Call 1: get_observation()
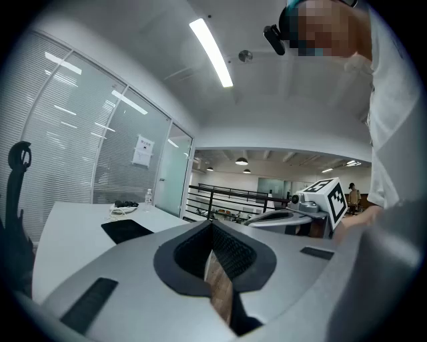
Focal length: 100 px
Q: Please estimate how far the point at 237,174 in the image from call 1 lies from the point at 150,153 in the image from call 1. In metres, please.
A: 4.7
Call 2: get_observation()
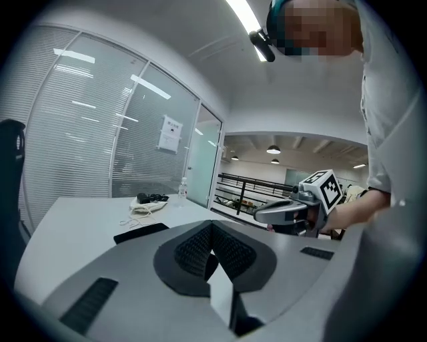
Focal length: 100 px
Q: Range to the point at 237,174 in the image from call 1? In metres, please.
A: 5.6
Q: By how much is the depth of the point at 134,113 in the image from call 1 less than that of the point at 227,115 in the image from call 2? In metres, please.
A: 1.3
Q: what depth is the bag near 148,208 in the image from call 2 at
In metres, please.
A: 0.5
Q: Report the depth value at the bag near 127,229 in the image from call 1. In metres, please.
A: 0.5
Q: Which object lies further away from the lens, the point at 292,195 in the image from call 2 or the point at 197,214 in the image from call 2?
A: point at 197,214 in the image from call 2
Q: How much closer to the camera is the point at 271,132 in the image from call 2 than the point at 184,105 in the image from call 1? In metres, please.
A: 0.4
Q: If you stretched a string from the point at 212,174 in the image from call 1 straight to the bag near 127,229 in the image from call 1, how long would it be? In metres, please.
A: 5.6
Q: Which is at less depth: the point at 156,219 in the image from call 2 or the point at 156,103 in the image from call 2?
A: point at 156,219 in the image from call 2
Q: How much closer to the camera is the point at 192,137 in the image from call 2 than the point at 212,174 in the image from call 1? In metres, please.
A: 4.3
